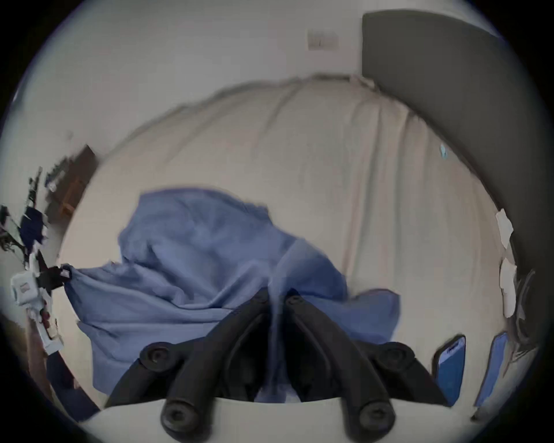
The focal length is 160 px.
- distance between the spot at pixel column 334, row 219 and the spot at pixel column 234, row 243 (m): 0.154
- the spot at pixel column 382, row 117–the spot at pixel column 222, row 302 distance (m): 0.642
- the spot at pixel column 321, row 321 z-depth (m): 0.070
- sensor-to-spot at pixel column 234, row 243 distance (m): 0.239
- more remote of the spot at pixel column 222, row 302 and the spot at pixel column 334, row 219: spot at pixel column 334, row 219
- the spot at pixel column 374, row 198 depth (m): 0.245
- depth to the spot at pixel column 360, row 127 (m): 0.363
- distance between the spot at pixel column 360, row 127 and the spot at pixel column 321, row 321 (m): 0.471
